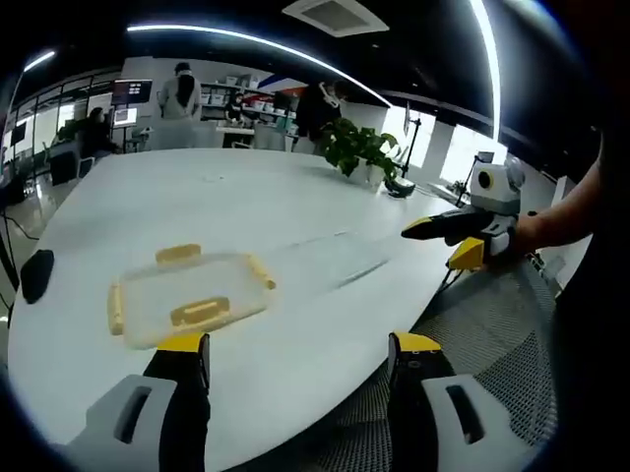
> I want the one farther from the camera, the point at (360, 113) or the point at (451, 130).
The point at (360, 113)
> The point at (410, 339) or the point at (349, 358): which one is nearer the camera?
The point at (410, 339)
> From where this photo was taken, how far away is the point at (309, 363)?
Roughly 17.1 cm
